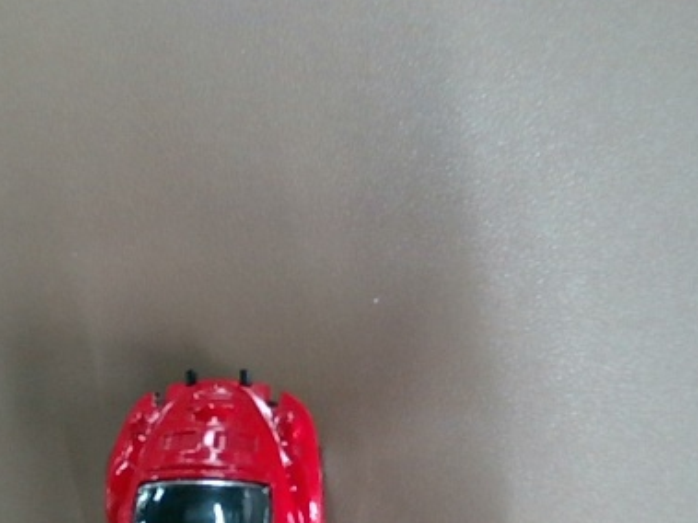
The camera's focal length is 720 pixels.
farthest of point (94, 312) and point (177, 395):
Point (94, 312)
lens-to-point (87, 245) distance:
16 cm
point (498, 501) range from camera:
16 cm
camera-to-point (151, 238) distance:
16 cm
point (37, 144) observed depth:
16 cm
